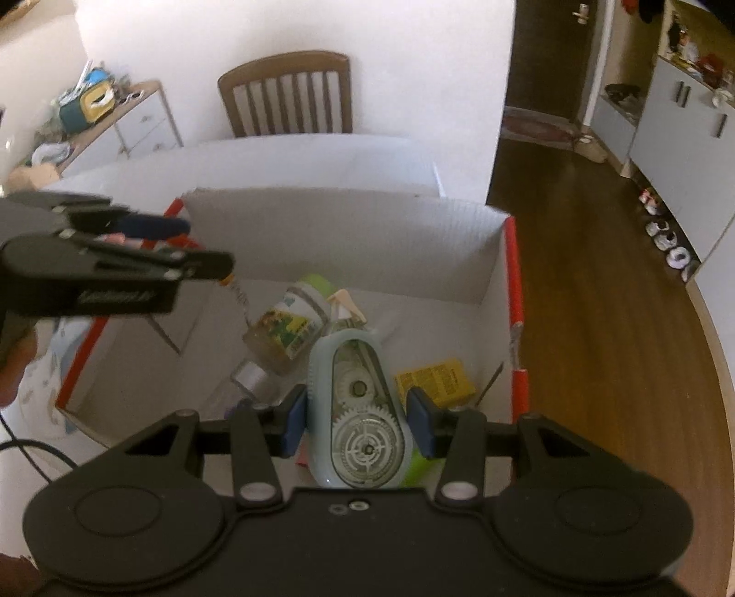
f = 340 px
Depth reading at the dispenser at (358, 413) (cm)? 12.8 cm
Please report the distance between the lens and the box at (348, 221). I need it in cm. 26.1 cm
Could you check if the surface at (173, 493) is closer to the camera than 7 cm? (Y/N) Y
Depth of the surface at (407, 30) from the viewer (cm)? 79.3 cm
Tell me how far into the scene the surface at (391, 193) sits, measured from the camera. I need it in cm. 23.3 cm
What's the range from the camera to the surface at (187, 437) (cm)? 7.4 cm
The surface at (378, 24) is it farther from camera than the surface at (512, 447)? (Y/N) Y
